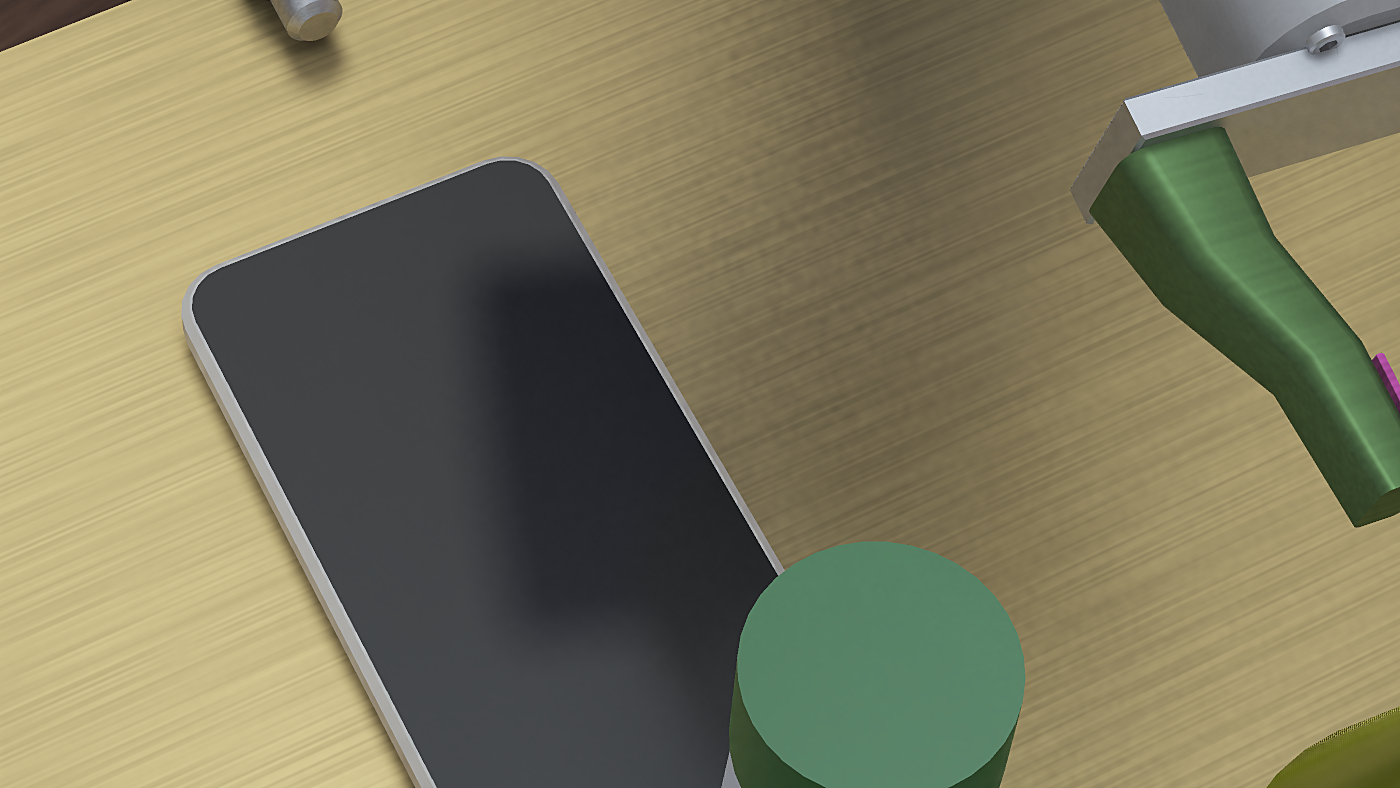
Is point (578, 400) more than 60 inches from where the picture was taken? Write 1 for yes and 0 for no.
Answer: 0
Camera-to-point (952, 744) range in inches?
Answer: Somewhere near 15 inches.
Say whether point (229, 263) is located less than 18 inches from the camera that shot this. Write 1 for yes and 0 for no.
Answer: 0
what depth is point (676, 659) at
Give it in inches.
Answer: I'd estimate 25 inches.
